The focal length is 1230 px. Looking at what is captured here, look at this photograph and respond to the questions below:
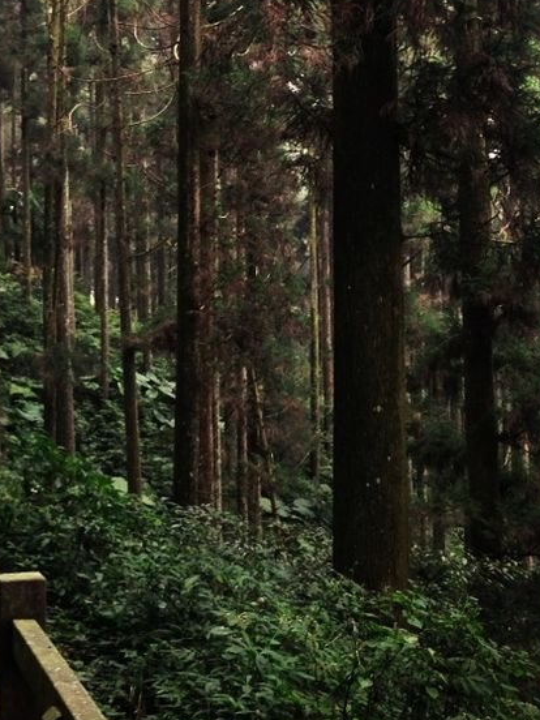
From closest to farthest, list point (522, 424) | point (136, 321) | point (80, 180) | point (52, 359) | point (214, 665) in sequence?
point (214, 665), point (522, 424), point (52, 359), point (80, 180), point (136, 321)

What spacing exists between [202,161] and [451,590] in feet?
29.2

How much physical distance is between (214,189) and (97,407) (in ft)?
49.1

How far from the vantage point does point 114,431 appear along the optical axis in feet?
105

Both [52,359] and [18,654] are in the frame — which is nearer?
[18,654]

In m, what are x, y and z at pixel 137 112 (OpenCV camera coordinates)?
(-3.37, -6.30, 30.79)

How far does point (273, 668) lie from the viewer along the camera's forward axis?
22.0 ft

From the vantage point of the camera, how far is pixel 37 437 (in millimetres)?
13196

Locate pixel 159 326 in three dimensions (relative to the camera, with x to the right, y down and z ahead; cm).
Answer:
(-195, -59, 2166)

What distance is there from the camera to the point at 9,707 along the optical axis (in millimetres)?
4237

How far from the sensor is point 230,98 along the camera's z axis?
48.2ft

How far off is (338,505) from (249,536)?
9.22ft

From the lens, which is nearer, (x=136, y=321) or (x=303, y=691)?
(x=303, y=691)

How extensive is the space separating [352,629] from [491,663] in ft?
3.87

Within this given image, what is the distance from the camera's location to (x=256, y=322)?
68.7 feet

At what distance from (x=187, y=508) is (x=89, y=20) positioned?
22399 millimetres

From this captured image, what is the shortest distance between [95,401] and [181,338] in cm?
1892

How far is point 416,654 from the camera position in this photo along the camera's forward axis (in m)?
6.24

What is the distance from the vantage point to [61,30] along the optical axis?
27346mm

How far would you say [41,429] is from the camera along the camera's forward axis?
29.1 metres

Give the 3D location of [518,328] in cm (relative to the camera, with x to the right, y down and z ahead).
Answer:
(316, -44, 1615)

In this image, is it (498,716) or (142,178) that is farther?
(142,178)

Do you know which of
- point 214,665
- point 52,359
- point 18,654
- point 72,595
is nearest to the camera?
point 18,654
